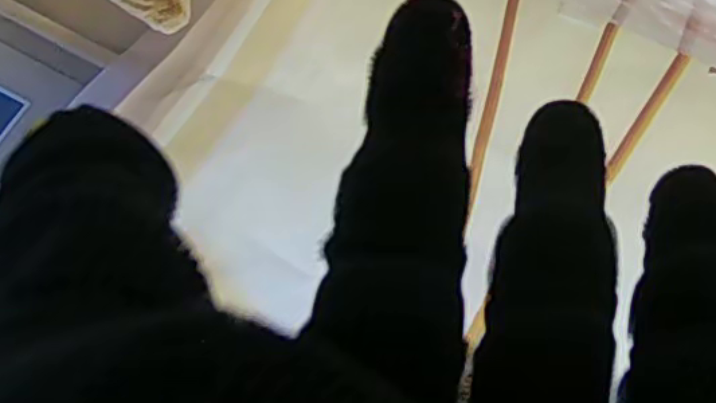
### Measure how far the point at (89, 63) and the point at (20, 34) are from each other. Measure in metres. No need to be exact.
Approximately 0.07 m

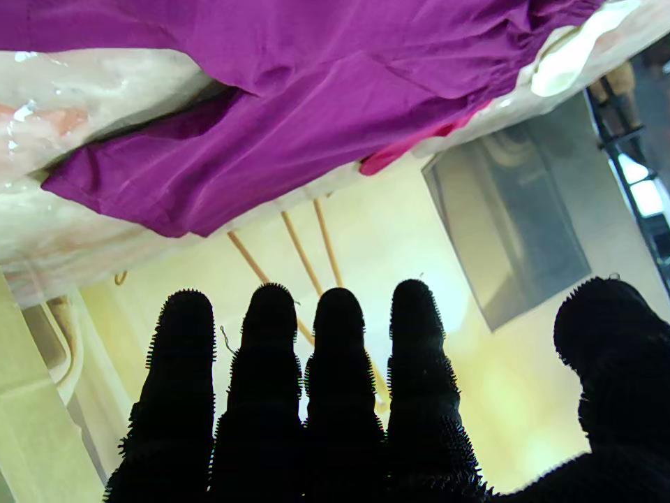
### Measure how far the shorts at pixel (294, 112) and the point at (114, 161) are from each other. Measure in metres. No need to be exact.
Approximately 0.13 m

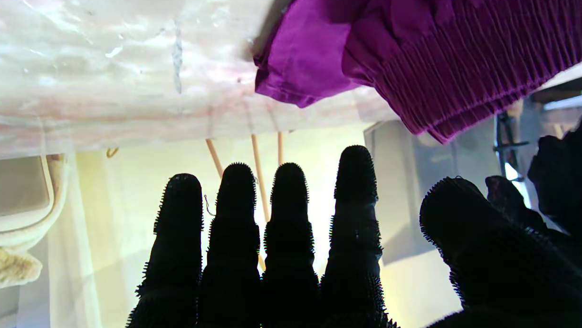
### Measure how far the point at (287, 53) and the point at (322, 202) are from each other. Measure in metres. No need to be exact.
Approximately 0.47 m

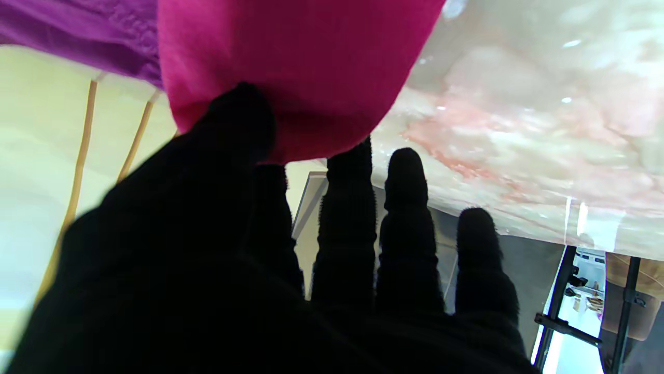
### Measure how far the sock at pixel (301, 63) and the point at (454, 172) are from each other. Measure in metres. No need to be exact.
Approximately 0.21 m

